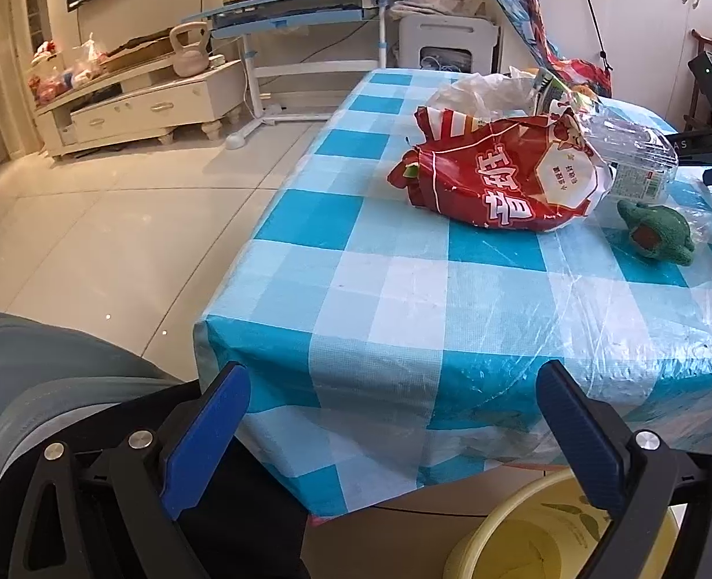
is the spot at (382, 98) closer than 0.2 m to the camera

nope

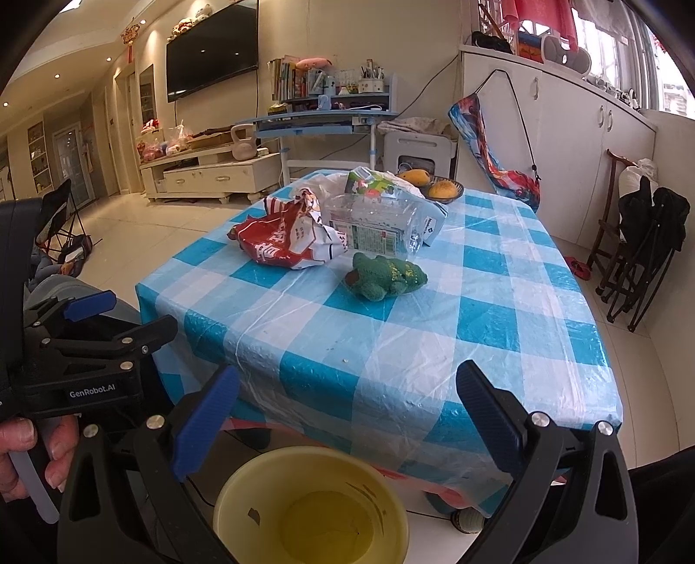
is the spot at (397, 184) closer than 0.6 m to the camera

yep

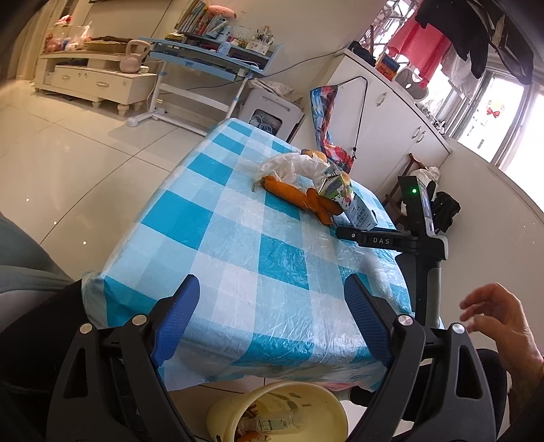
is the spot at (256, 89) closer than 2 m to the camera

yep

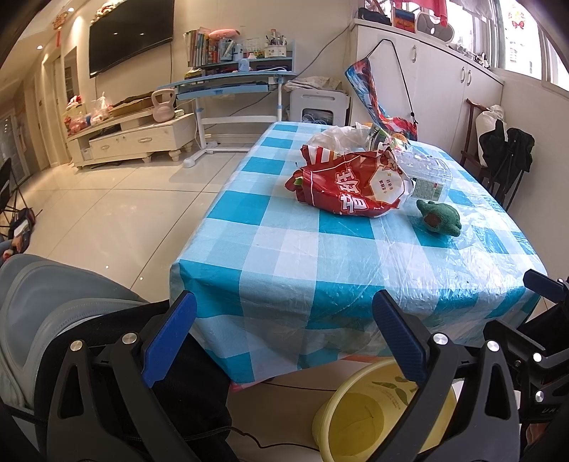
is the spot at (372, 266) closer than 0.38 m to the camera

yep

